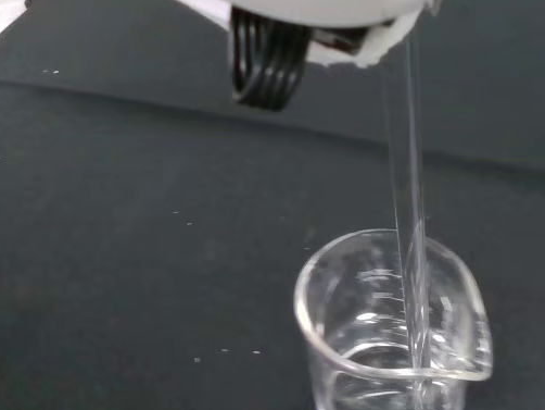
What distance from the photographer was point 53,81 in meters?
0.544

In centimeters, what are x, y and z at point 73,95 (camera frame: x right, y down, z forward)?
(-15.8, -8.7, 52.8)

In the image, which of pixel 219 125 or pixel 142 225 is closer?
pixel 142 225

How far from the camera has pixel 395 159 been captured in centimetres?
43.2

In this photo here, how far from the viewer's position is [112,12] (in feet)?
2.002

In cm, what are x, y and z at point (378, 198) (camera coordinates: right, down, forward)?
(6.6, -0.4, 41.2)

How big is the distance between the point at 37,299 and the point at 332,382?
213mm

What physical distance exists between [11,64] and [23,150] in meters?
0.123

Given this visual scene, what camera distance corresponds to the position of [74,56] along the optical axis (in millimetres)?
567

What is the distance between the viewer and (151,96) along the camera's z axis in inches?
20.22

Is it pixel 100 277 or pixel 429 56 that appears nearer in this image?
pixel 100 277

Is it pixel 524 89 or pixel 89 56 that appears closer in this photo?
pixel 524 89

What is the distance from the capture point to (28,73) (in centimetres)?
55.7

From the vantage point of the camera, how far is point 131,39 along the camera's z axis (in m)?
0.575

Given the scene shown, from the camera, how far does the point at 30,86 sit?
54.3cm

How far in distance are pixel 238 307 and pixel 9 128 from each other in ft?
0.839

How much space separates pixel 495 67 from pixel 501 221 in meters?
0.150

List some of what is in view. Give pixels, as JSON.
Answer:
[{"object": "thin glass rod", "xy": [410, 211]}, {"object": "small clear beaker", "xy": [394, 344]}]
